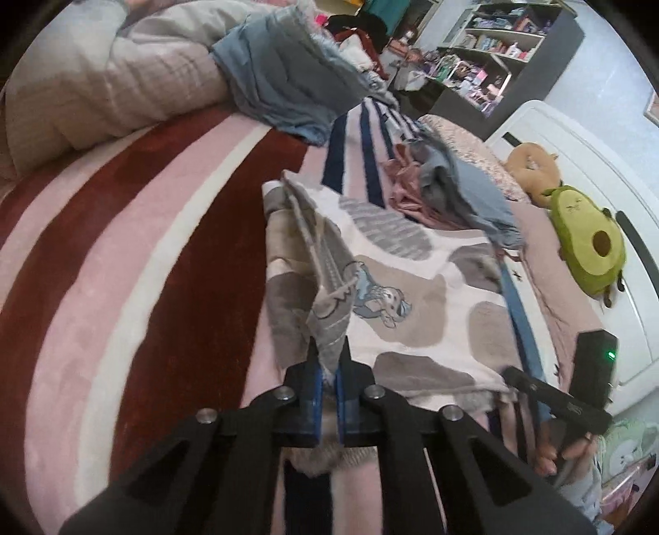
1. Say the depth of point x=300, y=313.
Around 0.167m.
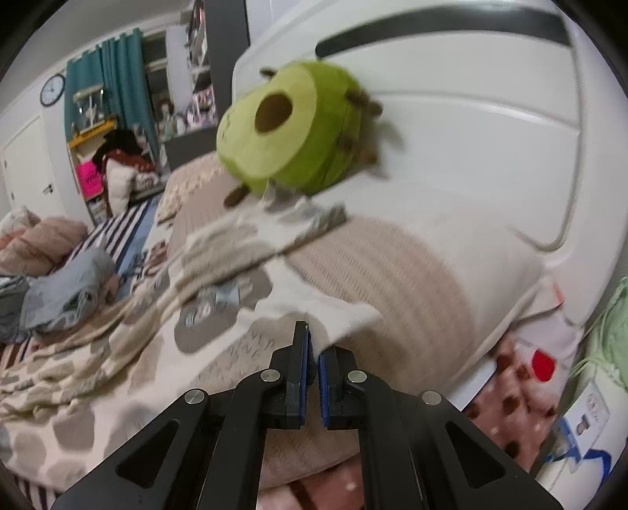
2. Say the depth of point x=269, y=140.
Around 0.357m.
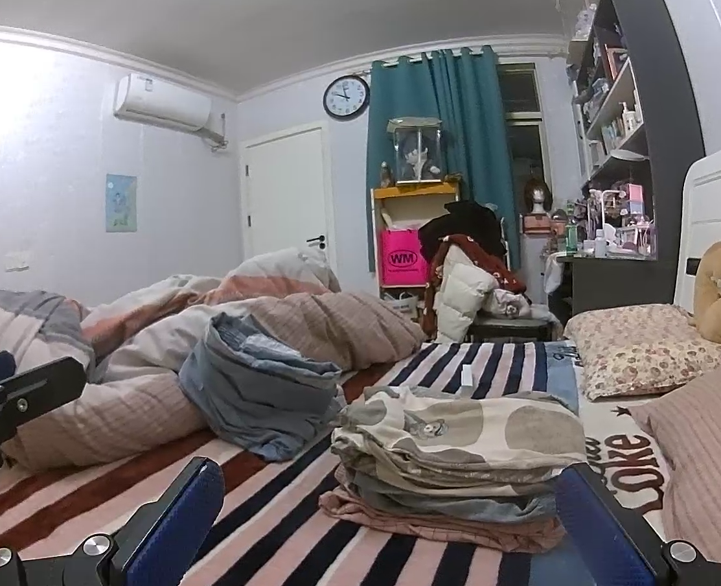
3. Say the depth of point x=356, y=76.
Around 3.102m.
